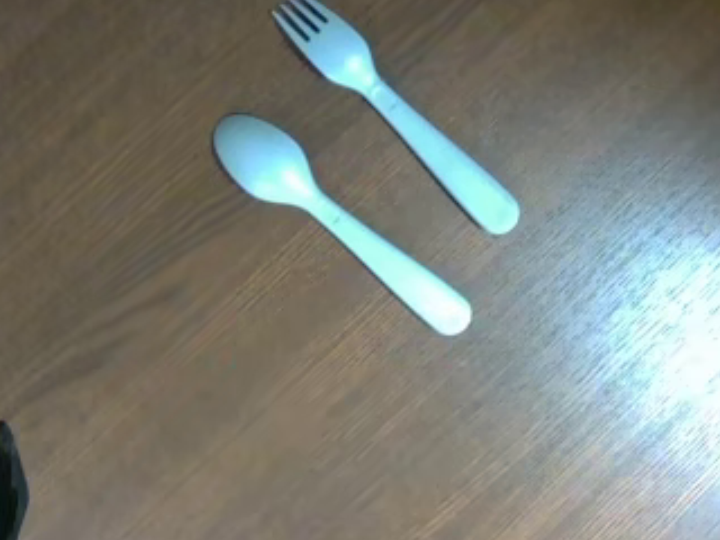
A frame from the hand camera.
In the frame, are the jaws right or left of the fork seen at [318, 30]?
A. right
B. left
A
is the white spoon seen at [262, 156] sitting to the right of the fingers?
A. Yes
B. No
B
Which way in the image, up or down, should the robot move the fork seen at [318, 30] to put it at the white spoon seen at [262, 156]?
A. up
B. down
B
